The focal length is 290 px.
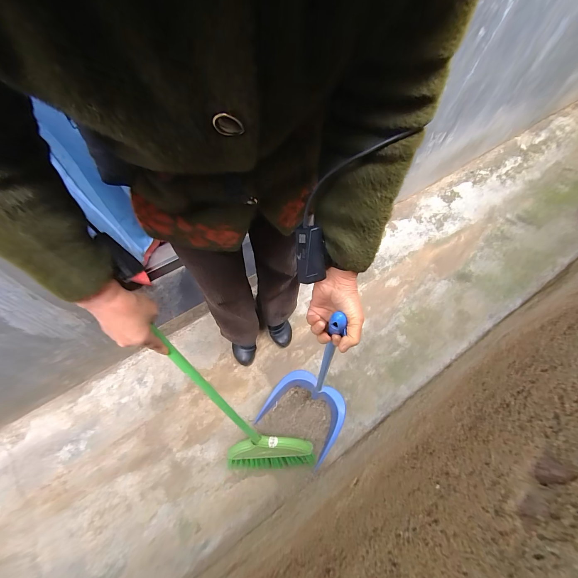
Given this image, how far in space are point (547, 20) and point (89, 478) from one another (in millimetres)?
2056

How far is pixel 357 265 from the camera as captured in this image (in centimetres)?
36.1

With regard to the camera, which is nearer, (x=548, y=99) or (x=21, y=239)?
(x=21, y=239)

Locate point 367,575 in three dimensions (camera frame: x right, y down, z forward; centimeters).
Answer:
(8.0, 29.2, 29.2)

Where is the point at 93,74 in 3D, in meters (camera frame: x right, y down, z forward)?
(-0.122, -0.134, 0.179)

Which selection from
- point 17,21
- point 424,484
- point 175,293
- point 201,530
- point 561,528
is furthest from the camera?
point 175,293

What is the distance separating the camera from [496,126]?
1.379 m

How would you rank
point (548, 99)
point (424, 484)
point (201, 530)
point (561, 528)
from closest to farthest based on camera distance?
point (561, 528) < point (424, 484) < point (201, 530) < point (548, 99)

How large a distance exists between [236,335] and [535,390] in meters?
0.775

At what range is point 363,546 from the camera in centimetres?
34.7

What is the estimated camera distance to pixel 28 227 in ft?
0.942

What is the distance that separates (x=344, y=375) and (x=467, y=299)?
627 mm

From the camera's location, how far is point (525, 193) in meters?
1.476

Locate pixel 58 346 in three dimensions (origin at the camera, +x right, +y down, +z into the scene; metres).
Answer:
(-0.618, 0.154, 0.768)

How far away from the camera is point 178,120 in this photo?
0.216 metres

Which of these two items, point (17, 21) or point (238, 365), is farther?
point (238, 365)

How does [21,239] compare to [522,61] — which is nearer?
[21,239]

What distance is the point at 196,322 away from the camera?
3.575ft

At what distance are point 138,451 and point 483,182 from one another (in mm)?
1937

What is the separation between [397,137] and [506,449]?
0.369 metres

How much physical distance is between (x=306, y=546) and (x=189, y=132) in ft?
1.926

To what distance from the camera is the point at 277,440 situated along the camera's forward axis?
78.8 cm

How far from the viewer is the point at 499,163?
5.094 ft
